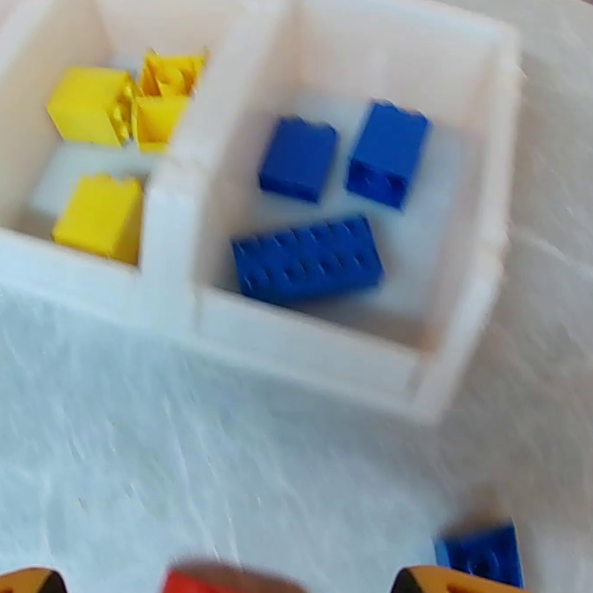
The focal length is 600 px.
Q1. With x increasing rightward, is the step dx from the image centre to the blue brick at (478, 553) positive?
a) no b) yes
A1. b

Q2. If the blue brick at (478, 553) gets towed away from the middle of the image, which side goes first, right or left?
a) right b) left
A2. a

